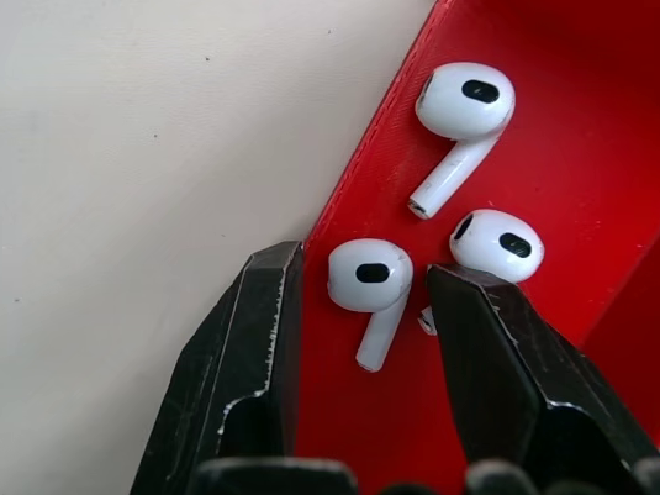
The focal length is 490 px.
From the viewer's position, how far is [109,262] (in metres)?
0.10

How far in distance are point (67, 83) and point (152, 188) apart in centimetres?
2.6

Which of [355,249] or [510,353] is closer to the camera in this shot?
[510,353]

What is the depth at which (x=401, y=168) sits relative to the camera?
10.1 centimetres

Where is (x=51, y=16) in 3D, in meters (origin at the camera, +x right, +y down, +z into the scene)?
(-0.055, -0.045, 0.094)

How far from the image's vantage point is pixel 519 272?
9.4 centimetres

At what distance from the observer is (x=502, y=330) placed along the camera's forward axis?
0.07m

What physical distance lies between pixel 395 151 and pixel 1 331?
93 millimetres

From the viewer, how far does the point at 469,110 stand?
8.8cm

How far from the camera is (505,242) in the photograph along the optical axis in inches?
3.71

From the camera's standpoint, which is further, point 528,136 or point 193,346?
point 528,136

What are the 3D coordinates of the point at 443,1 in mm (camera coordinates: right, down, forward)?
(22, -48, 94)

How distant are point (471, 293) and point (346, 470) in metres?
0.04

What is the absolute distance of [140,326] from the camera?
10.7 cm

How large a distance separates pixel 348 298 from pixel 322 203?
2.1 cm

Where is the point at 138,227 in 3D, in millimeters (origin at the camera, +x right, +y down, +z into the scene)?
(-41, -4, 103)

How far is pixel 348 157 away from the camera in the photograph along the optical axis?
10.2 cm

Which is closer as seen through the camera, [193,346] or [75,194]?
[193,346]

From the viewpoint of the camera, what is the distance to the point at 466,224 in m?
0.10

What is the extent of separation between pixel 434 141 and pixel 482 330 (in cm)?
4.1

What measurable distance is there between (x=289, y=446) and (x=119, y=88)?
0.251 ft
